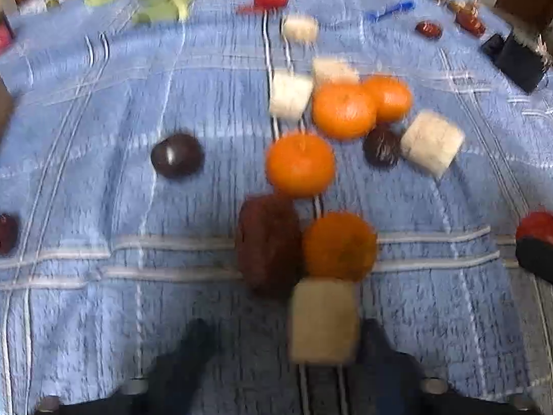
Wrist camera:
Operator: Would a hand coming straight in from the left edge of the frame pass the red tomato at pixel x=541, y=225's horizontal position before reaching the pale block at pixel x=324, y=321's? Format: JSON
Robot: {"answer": "no"}
Operator: Which sideways nudge to the red tomato at pixel x=541, y=225 is the risky one with the pale block at pixel x=324, y=321 nearby, right or left from the camera's view? Format: JSON
Robot: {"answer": "left"}
